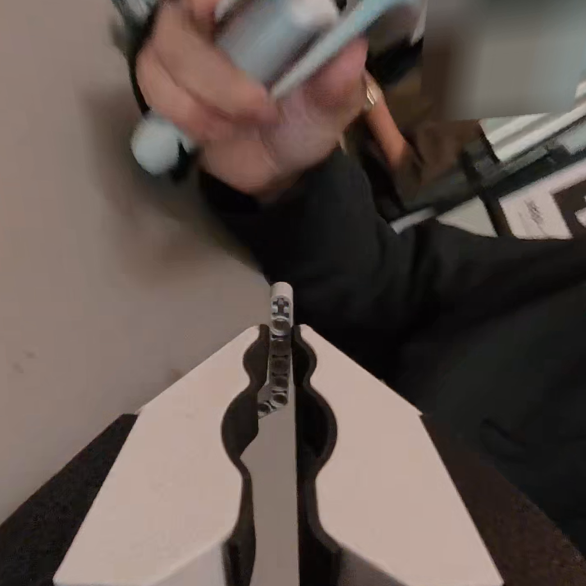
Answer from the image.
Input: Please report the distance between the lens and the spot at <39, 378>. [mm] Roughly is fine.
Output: The distance from the camera to the spot at <39, 378> is 131 mm.
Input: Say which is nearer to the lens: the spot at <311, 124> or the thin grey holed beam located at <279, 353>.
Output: Measured from the camera, the closer of the spot at <311, 124> and the thin grey holed beam located at <279, 353> is the thin grey holed beam located at <279, 353>.
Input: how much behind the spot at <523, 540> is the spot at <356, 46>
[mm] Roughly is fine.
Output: The spot at <356, 46> sits deeper in the scene than the spot at <523, 540>, by 93 mm.
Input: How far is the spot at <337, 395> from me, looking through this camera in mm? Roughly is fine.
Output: Relative to the camera, the spot at <337, 395> sits at a depth of 101 mm.
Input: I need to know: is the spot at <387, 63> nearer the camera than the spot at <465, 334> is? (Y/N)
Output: Y
